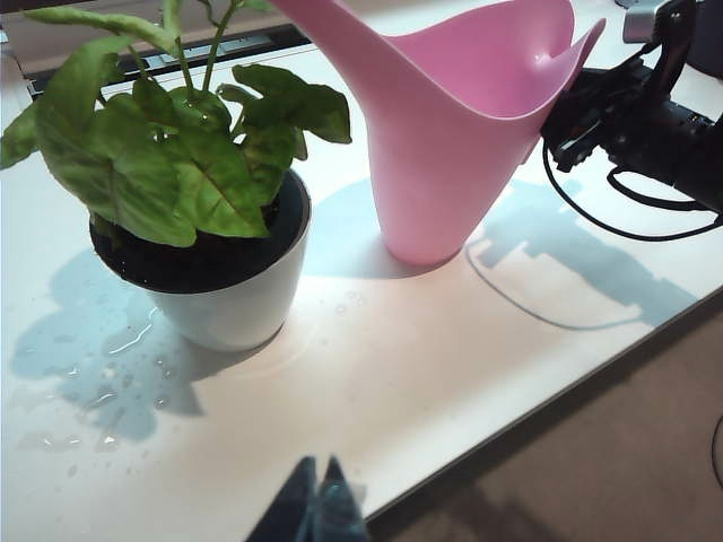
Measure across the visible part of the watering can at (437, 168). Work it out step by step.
True size ~ 20.5 cm
Opposite edges: (437, 24), (437, 262)
Apparent size = 262 - 24 = 238 px
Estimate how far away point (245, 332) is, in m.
0.382
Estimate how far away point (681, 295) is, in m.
0.507
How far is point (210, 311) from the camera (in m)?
0.330
